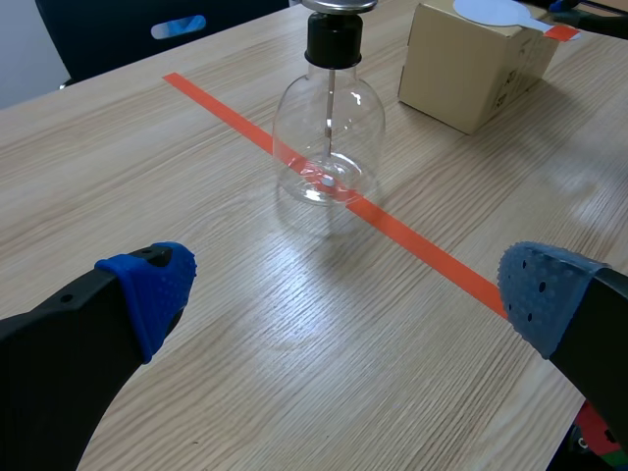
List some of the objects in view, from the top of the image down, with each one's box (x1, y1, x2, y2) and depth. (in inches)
brown cardboard box: [399, 0, 558, 133], 14.7 in
black chair: [35, 0, 288, 82], 24.7 in
clear glass bottle: [273, 13, 385, 205], 10.9 in
orange tape strip: [544, 25, 579, 42], 13.3 in
orange tape strip: [164, 74, 507, 319], 11.0 in

